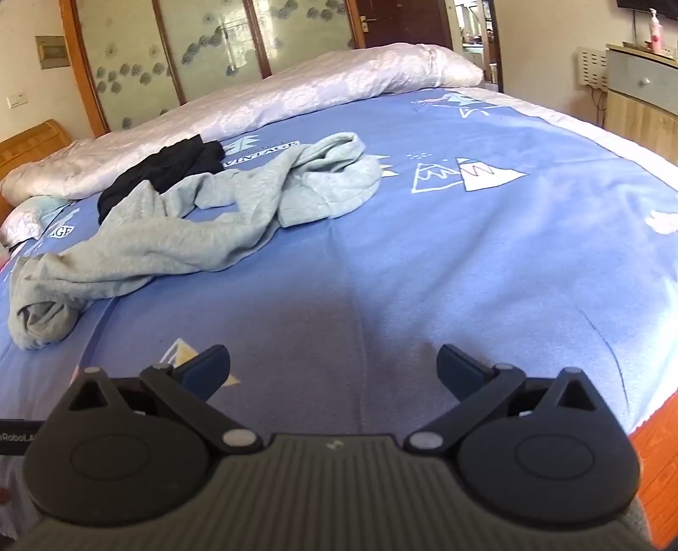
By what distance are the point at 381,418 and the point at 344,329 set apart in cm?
5.9

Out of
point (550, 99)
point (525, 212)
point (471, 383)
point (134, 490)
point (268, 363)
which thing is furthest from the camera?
point (550, 99)

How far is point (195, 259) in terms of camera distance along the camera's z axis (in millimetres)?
238

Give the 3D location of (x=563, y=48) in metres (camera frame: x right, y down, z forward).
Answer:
(1.143, -1.180, 1.017)

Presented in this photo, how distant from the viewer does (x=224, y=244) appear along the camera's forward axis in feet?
0.789

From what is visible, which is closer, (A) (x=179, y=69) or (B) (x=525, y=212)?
(B) (x=525, y=212)

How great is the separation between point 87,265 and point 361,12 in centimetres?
235.5

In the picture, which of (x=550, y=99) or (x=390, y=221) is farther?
(x=550, y=99)

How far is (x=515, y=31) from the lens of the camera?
1.298 m

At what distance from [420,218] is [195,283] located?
195mm

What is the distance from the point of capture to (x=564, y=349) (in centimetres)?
14.2

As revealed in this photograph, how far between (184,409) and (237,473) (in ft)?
0.087

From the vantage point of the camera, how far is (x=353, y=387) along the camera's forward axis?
0.154 metres

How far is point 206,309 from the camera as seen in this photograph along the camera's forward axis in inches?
8.48

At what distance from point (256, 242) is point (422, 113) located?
1.290 ft

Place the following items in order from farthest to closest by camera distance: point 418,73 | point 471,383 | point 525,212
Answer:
point 418,73, point 525,212, point 471,383

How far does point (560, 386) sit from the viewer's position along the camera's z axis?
0.224 feet

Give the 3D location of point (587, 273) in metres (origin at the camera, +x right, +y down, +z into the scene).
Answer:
(0.172, -0.002, 0.177)

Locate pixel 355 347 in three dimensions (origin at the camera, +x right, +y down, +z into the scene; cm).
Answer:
(0.6, 4.0, 17.2)

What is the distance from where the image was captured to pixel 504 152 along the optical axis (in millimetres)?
332

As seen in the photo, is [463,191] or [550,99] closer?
[463,191]

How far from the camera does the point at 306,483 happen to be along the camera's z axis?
0.148 ft

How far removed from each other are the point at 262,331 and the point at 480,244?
0.544ft
